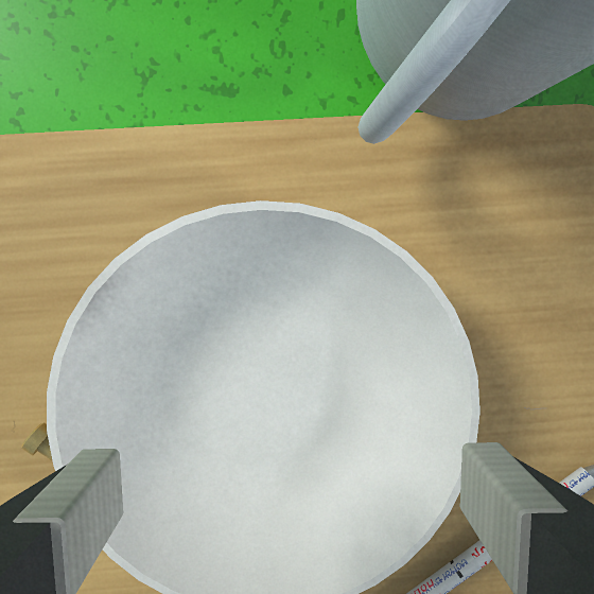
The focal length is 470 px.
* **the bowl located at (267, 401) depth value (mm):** 200
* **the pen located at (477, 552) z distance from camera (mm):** 211
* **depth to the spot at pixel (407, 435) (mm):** 192
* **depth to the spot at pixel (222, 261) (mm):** 180
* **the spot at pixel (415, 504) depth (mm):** 184
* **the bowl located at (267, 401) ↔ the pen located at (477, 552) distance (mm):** 118
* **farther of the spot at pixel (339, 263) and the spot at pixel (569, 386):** spot at pixel (569, 386)
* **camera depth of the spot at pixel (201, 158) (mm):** 190
